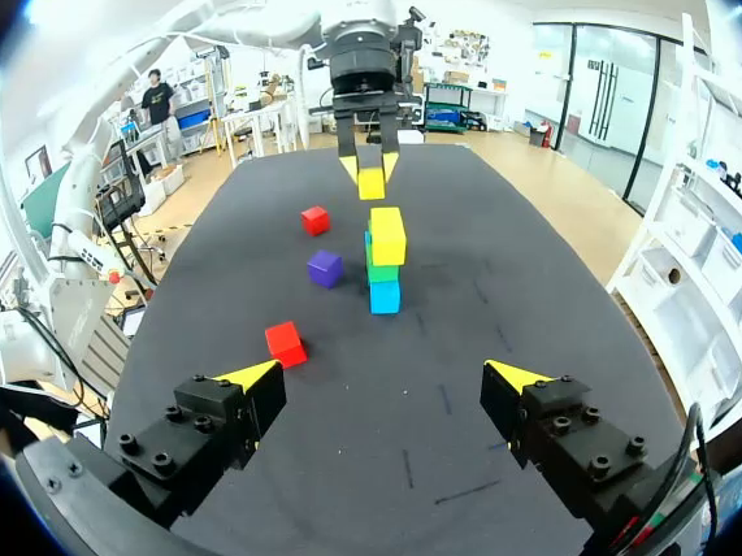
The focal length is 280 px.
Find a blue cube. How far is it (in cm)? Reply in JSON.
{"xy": [386, 294], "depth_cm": 28.6}
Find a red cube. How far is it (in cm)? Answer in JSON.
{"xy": [282, 337], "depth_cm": 23.5}
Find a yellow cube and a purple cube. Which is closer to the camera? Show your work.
Yellow cube: at (389, 238), depth ≈ 25.0 cm
Purple cube: at (325, 265), depth ≈ 31.1 cm
Depths: 25.0 < 31.1
Closer: yellow cube
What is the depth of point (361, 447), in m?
0.191
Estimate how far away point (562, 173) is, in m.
2.894
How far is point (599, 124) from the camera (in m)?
2.736
